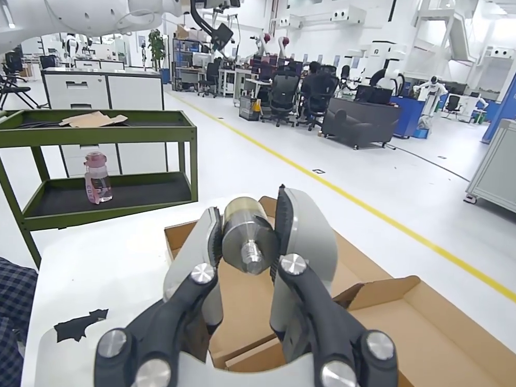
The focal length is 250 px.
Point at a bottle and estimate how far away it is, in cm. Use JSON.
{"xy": [98, 189], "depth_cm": 105.2}
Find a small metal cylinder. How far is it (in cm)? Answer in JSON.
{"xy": [248, 238], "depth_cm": 11.2}
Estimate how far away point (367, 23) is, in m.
4.743
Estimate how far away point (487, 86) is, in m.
4.532
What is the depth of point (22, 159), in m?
2.198
